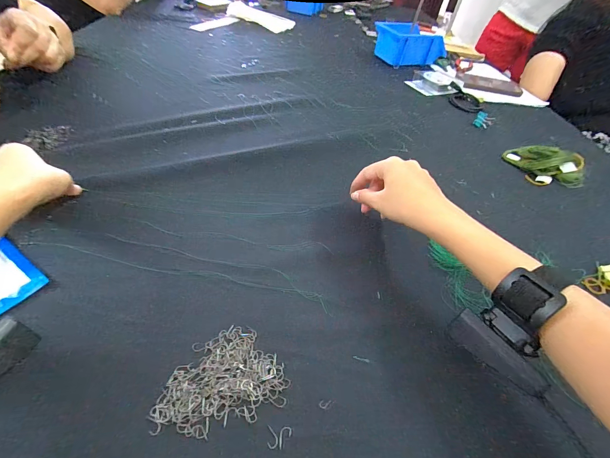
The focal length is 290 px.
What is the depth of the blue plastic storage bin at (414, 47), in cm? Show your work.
Endpoints: (373, 49), (446, 52)
Real span ≈ 20.1 cm
Apparent span = sqrt((446 - 373)^2 + (52 - 49)^2) = 73 px
Distance = focal length * real span / apparent span = 290 * 20.1 / 73 = 79.8 cm
